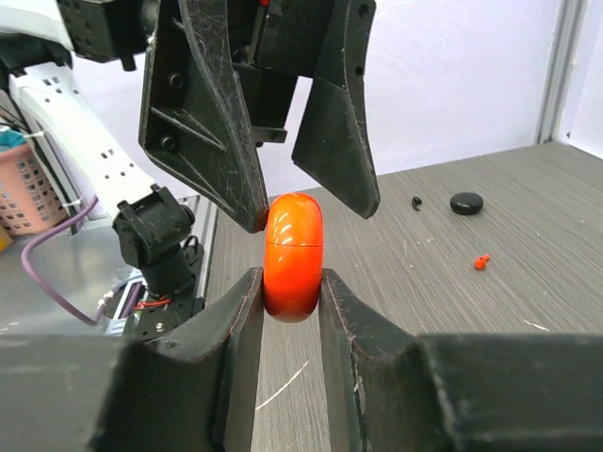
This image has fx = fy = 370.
[INFO] the black earbud located at [415, 200] or the point at [130, 153] in front: The black earbud located at [415, 200].
[INFO] the glossy red charging case located at [292, 255] or the red earbud located at [482, 261] in front: The glossy red charging case.
[INFO] the point at [317, 362] or the point at [356, 133] in front: The point at [356, 133].
[INFO] the point at [287, 32] or the point at [471, 273] in front: The point at [287, 32].
